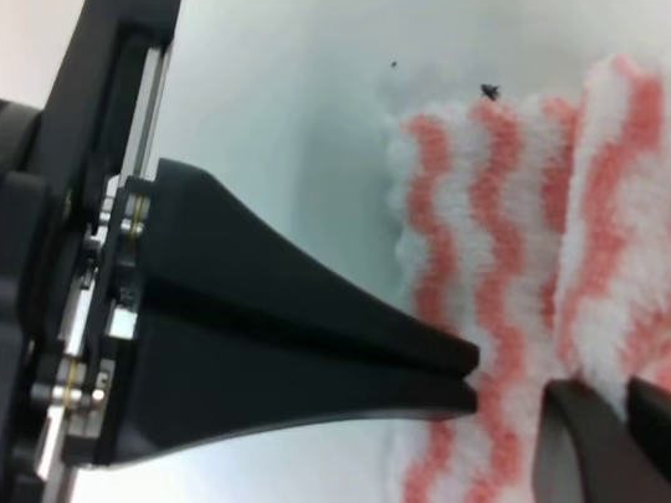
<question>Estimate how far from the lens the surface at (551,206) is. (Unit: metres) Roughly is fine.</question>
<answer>0.14 metres.</answer>
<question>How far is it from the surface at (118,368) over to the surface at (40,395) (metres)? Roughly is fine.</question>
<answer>0.01 metres.</answer>
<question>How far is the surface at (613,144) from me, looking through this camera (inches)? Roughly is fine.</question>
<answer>5 inches.</answer>
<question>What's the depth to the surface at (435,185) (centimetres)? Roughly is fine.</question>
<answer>15 centimetres.</answer>
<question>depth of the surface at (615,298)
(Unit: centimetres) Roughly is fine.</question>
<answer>11 centimetres.</answer>
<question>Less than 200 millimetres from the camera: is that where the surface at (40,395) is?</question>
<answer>Yes.</answer>
